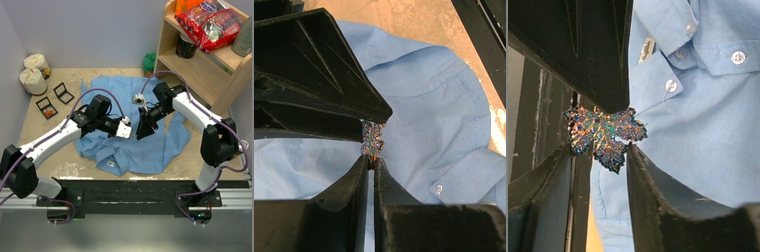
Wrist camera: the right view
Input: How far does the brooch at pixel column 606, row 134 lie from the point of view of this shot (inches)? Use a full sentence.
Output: The estimated depth of the brooch at pixel column 606, row 134 from the camera is 6 inches.
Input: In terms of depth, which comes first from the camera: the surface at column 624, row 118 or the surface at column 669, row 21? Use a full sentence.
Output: Of the surface at column 624, row 118 and the surface at column 669, row 21, the lower depth value goes to the surface at column 624, row 118.
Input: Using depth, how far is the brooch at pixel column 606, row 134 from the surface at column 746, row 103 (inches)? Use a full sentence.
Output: The vector from the brooch at pixel column 606, row 134 to the surface at column 746, row 103 has a length of 7 inches.
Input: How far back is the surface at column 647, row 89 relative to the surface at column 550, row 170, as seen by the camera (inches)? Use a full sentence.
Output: How much farther the surface at column 647, row 89 is than the surface at column 550, row 170 from the camera: 7 inches.
